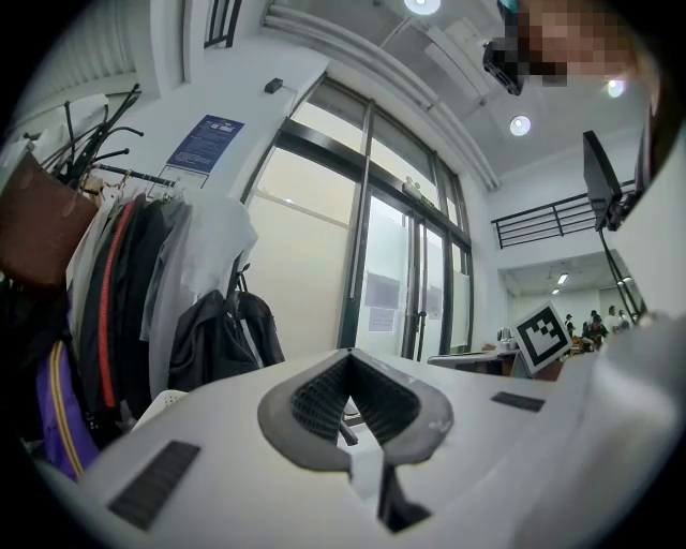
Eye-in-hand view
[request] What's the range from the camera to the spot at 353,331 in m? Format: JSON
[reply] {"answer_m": 1.24}
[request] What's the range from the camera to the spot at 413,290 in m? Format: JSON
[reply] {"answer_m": 1.66}
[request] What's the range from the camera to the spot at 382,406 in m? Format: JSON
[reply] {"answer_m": 0.07}
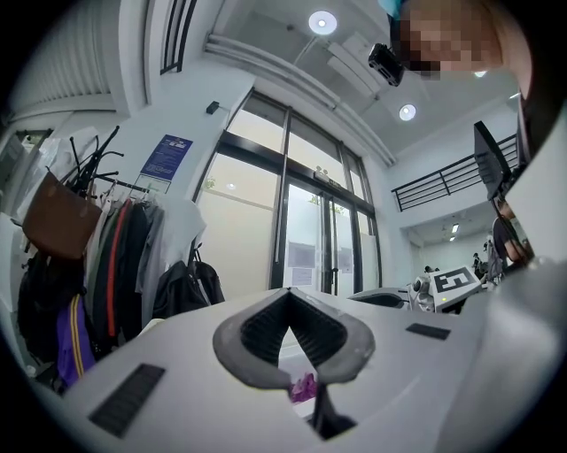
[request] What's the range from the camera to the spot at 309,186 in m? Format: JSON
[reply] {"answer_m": 1.99}
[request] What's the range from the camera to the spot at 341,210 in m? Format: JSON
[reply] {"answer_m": 2.31}
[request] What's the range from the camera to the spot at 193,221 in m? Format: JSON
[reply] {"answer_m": 0.74}
